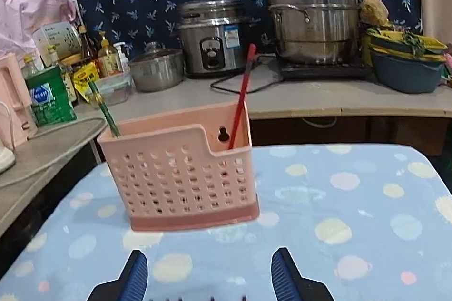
### Does the pink perforated utensil holder located at (185,174) have a width larger than 270 millimeters? (Y/N)
N

### So in this shot, is the blue dotted cloth located at (374,208) right or left of the pink perforated utensil holder located at (185,174)?
Right

### Moving the red chopstick located at (241,98) horizontally to reach the green chopstick located at (105,110): right or left?
Left

### Can you tell me if the blue dotted cloth located at (374,208) is right or left of the rice cooker in this shot?
Right

### Depth check: is the blue dotted cloth located at (374,208) closer to or farther from the camera than the steel steamer pot located at (315,10) is? Answer closer or farther.
Closer

